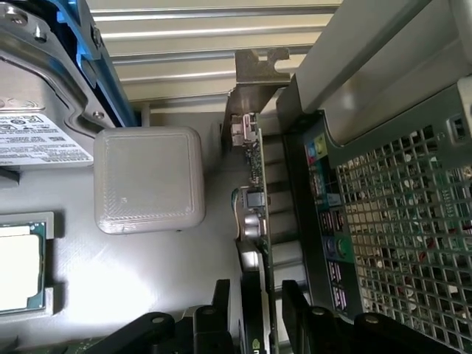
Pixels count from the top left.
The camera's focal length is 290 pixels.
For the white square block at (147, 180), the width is 2.8 centimetres.
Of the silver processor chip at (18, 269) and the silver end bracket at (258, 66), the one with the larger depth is the silver processor chip.
